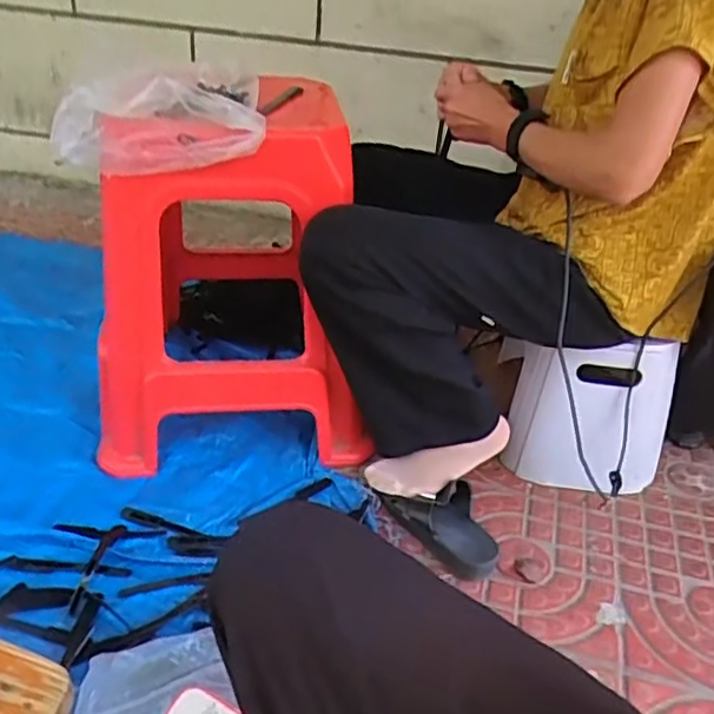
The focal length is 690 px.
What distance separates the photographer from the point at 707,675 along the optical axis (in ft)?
2.685

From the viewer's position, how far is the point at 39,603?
0.840 meters

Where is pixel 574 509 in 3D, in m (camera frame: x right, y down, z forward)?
(0.326, 0.229, 1.040)

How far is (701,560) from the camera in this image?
0.966 metres

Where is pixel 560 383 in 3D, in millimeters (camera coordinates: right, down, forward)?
(289, 38, 988)

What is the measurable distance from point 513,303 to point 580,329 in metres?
0.112

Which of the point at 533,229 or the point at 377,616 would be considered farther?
the point at 533,229

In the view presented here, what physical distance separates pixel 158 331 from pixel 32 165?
138.9cm

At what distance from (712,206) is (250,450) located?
72.5 centimetres

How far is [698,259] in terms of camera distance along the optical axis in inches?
36.20

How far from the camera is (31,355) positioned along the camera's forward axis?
129.3cm

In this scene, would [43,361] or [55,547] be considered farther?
[43,361]

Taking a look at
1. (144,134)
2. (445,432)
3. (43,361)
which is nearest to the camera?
(144,134)

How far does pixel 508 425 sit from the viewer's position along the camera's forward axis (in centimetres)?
104.1

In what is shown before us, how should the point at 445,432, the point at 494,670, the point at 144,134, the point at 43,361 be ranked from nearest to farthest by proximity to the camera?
the point at 494,670
the point at 144,134
the point at 445,432
the point at 43,361

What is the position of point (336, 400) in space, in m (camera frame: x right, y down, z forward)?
(-0.030, 0.063, 1.020)

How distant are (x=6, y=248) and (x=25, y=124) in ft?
1.720

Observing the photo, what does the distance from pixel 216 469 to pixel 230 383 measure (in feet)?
0.498

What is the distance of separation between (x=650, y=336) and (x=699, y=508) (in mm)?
303

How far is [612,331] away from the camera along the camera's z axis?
0.937 meters

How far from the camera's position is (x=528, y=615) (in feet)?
2.858

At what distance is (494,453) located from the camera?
1.047 meters

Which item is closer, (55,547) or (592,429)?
(55,547)
